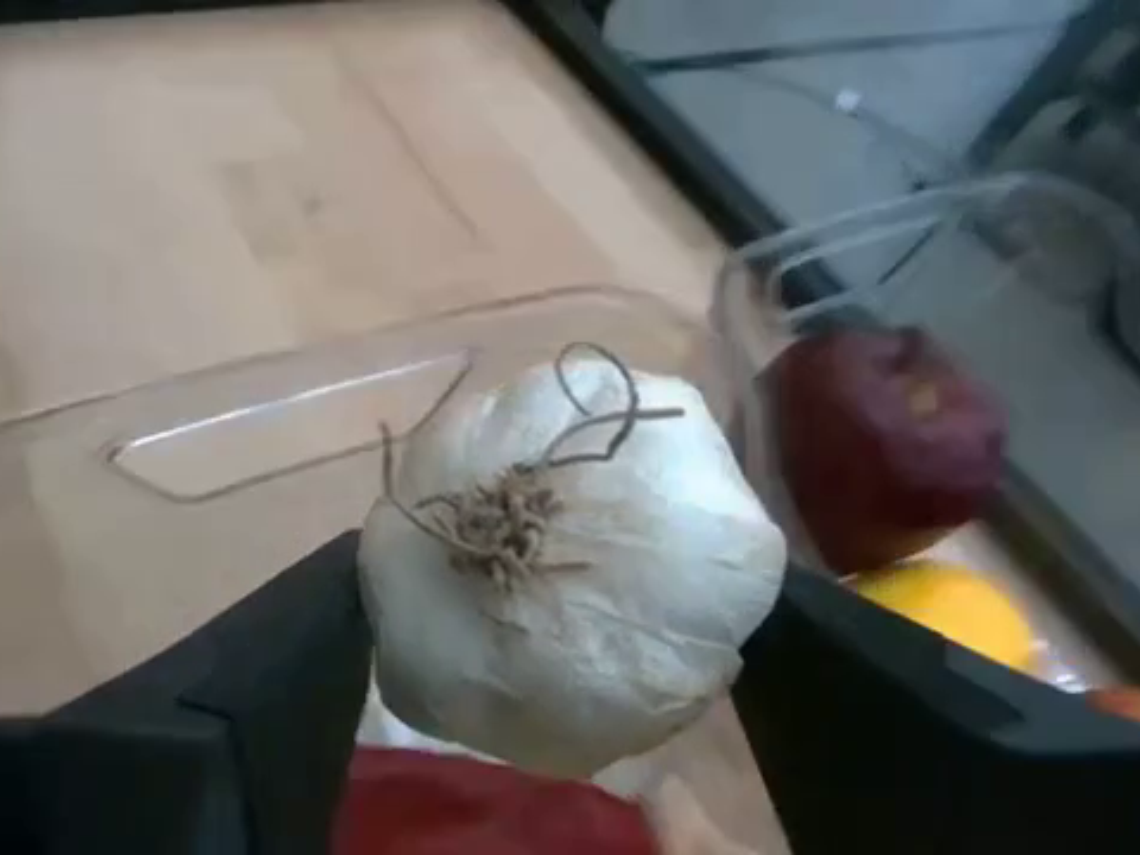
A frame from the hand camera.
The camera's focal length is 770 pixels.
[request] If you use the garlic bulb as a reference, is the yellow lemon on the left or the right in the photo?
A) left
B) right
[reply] B
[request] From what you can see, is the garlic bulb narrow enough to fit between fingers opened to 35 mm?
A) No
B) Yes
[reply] A
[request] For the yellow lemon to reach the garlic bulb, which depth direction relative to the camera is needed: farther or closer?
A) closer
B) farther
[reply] A
